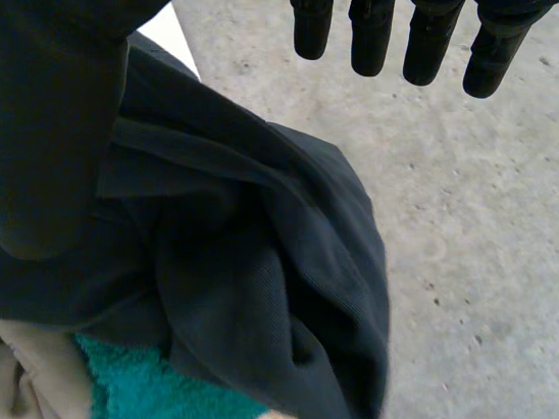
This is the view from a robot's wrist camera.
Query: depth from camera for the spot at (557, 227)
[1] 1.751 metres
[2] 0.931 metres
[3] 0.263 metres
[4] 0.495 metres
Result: 4
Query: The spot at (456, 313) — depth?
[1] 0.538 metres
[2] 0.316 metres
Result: 1
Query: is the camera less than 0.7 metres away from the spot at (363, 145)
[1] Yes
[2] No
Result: 1
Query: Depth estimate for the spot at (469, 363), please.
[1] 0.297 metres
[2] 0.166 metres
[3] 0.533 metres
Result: 3
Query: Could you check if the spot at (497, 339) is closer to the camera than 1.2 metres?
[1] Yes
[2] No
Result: 1
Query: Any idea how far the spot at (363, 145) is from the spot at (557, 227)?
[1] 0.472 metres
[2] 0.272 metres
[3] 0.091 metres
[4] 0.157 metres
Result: 2
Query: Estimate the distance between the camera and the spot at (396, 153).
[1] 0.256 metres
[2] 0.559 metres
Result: 2
